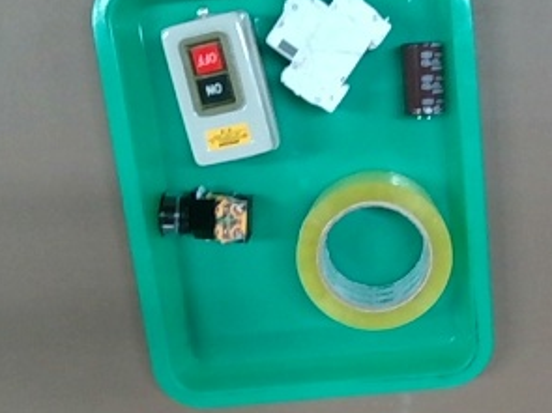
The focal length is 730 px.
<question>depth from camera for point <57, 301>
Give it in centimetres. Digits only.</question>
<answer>60.4</answer>
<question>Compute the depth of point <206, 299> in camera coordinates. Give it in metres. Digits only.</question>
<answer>0.588</answer>
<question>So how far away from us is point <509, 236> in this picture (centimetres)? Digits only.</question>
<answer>54.8</answer>
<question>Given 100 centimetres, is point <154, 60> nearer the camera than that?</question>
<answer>Yes.</answer>
